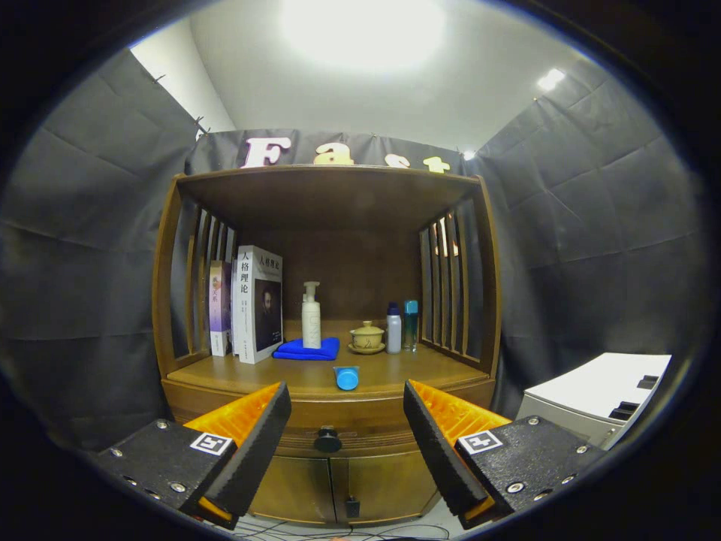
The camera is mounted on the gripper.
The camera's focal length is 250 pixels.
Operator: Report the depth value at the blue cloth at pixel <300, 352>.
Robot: About 0.574 m
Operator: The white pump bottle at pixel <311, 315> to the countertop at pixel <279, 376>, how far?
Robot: About 0.248 m
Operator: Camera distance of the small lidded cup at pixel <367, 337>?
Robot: About 0.633 m
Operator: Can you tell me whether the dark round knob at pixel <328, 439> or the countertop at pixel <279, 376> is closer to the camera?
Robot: The dark round knob
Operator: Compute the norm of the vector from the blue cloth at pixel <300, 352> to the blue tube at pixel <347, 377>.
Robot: About 0.237 m
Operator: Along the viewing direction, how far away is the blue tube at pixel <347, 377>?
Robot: About 0.378 m
